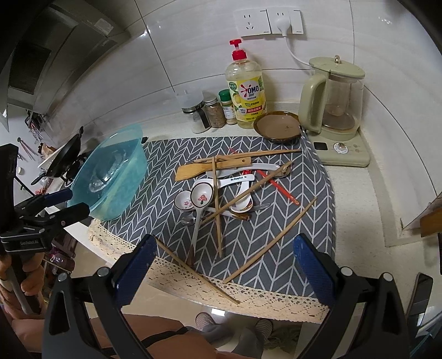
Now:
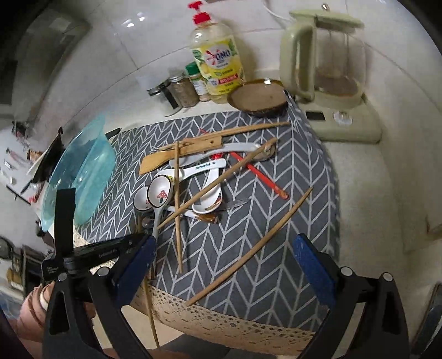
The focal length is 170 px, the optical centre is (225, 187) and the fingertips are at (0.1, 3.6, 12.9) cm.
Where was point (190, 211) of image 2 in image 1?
[228, 211]
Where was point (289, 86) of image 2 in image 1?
[304, 122]
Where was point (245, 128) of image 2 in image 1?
[267, 152]
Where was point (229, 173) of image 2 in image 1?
[257, 185]
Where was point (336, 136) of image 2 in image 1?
[335, 161]
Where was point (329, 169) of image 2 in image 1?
[328, 185]
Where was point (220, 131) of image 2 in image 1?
[247, 152]
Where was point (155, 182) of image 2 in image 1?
[198, 188]
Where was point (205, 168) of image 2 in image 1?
[238, 180]
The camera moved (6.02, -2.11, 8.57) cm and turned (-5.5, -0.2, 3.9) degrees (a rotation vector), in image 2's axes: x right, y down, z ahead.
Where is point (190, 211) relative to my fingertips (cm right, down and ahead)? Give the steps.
Same point in image 1: (228, 211)
Lens distortion: small
Without the rotation = (228, 211) rotated by (5.5, 0.2, -3.9) degrees = (230, 194)
Parallax in x = 230 − 190 = 40 px
Pixels from centre = 230 − 225 = 5 px
Depth = (focal length × move right − pixels from centre × move ahead) ÷ parallax = (170 × 6.02 − 5 × 8.57) ÷ 40 = (1023.4 − 42.85) ÷ 40 = 980.55 ÷ 40 = 24.5 cm
Right of the camera = (x − centre x) × depth ÷ focal length = (190 − 225) × 24.5 ÷ 170 = -5.0 cm
Down from the camera = (y − centre y) × depth ÷ focal length = (211 − 187) × 24.5 ÷ 170 = 3.5 cm
Offset = (right, down, depth) − fingertips = (-5.0, 3.5, 24.5) − (0.1, 3.6, 12.9) = (-5.1, -0.1, 11.6) cm
If I closed now, would that point be between the fingertips? no
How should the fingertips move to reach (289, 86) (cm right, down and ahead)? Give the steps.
Same point in image 1: (304, 122)
Lens distortion: too large to triangulate
Depth by eye ≈ 21.4 cm
Right of the camera ≈ 9.9 cm
Down from the camera ≈ -15.6 cm
Offset = (right, down, depth) − fingertips = (9.9, -15.6, 21.4) − (0.1, 3.6, 12.9) = (9.8, -19.2, 8.5) cm
If I closed now, would that point be between the fingertips? no
